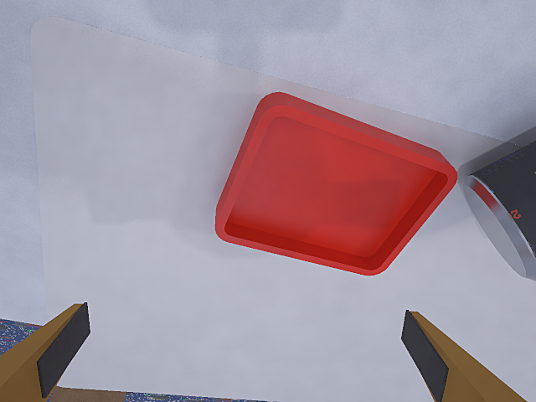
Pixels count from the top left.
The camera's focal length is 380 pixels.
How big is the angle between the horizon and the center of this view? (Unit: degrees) 53°
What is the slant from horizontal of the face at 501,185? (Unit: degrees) 85°
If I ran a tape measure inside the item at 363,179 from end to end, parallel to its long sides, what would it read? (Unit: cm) 11 cm
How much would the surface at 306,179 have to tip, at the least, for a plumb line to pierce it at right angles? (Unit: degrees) 0°
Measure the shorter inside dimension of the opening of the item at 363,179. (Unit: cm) 8 cm
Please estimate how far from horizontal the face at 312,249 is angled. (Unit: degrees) 90°
